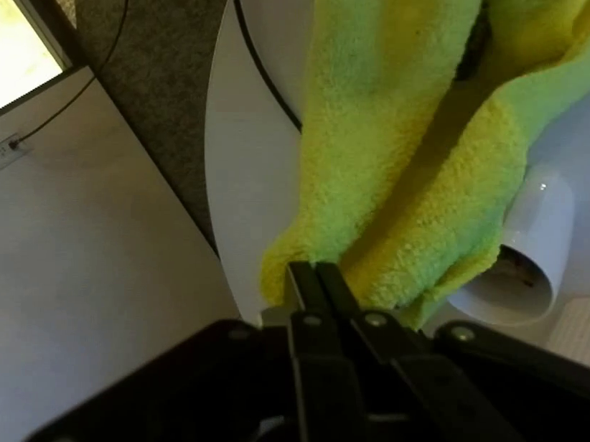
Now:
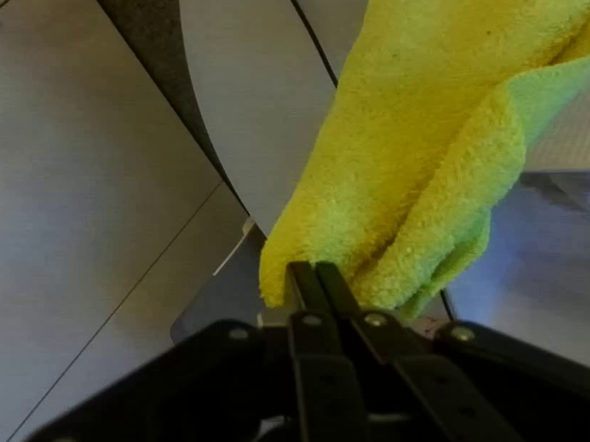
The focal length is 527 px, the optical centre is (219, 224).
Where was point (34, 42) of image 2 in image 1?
[64, 166]
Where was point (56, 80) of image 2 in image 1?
[82, 202]
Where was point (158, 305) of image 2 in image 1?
out of view
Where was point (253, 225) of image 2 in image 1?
hidden
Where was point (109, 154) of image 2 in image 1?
[130, 278]
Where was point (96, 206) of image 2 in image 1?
[113, 333]
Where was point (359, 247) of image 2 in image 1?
moved
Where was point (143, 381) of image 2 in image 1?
on the gripper
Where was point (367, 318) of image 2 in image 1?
on the gripper
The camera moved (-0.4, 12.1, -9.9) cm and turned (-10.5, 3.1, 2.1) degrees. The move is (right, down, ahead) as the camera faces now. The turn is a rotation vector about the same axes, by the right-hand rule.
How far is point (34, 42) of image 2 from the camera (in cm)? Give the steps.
In image 1: (64, 166)
Lens distortion: small
Corrected for the turn = (64, 166) rotated by (10.5, -3.1, -2.1) degrees = (22, 70)
Parallax in y = 70 - 42 = 28 px
Pixels from centre = 70 - 224 = -154 px
Depth = (focal length · move down - pixels from centre · move ahead) / parallax = (527 · 12.1 - (-154) · (-9.9)) / 28 = (6376.7 - 1524.6) / 28 = 4852.1 / 28 = 173.3 cm
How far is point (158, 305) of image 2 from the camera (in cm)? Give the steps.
In image 1: out of view, so can't triangulate
Estimated depth ≈ 200.3 cm
